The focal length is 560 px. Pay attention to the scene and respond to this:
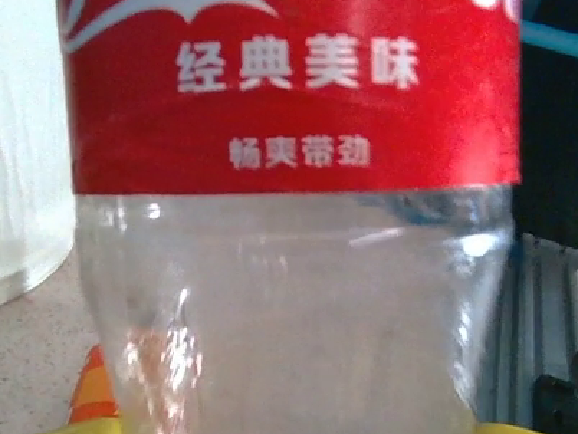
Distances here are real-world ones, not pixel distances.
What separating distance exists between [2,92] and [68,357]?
0.187 m

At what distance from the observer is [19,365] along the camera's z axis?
38.6cm

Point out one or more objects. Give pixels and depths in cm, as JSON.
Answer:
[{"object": "red label", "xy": [288, 91], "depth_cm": 5.3}]

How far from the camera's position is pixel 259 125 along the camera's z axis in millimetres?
54

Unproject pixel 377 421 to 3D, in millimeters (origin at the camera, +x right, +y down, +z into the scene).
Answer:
(11, 25, 66)

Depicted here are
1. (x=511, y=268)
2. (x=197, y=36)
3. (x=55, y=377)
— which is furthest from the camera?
(x=511, y=268)

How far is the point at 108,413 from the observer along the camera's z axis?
0.972ft

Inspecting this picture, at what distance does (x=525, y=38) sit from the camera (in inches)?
21.04

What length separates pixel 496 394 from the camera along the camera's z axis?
453 mm

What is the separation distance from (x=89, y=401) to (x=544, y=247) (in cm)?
51.2

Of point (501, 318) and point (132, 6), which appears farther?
point (501, 318)

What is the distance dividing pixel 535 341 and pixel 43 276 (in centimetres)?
43.1

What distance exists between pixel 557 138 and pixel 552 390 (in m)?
0.260

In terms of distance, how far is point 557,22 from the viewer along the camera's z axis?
520 millimetres

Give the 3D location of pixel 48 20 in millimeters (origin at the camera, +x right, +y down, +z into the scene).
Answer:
(-147, -119, 345)

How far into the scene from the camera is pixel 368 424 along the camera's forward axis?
0.066 m

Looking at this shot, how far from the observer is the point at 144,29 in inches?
2.19

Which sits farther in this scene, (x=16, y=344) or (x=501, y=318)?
(x=501, y=318)
